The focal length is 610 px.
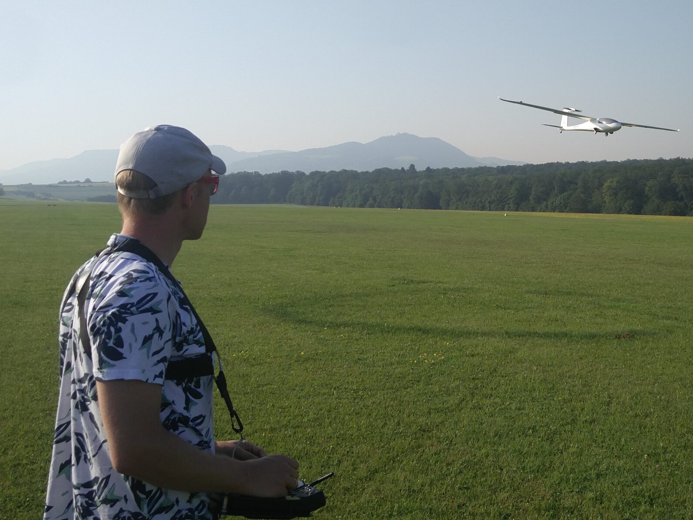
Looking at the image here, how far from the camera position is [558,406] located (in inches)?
289

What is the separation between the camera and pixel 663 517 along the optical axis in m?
4.74

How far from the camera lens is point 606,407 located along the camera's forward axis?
7295mm

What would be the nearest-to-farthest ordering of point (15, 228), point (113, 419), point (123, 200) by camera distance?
point (113, 419) → point (123, 200) → point (15, 228)

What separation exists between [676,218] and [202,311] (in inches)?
2683

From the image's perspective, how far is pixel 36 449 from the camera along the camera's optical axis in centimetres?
615

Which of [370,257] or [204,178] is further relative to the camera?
[370,257]

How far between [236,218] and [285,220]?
16.4ft

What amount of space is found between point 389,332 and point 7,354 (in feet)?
20.7

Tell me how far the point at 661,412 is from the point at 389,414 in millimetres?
3266

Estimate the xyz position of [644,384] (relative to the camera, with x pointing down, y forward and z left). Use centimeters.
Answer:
(172, 820, -410)

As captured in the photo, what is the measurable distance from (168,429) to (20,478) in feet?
14.8

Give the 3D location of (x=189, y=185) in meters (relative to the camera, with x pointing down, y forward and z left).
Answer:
(-0.25, 2.12, 0.53)

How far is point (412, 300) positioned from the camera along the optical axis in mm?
14956

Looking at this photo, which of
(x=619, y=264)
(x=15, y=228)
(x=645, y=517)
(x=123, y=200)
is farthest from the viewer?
(x=15, y=228)

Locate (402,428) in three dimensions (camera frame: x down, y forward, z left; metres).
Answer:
(1.85, 6.68, -0.61)

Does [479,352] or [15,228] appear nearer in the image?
[479,352]

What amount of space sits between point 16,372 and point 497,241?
29148mm

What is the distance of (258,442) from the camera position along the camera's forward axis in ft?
21.0

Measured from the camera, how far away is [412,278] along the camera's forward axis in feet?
61.2

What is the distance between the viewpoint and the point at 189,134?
2183 millimetres

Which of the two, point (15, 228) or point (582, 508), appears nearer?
point (582, 508)

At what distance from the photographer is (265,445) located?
6244 mm
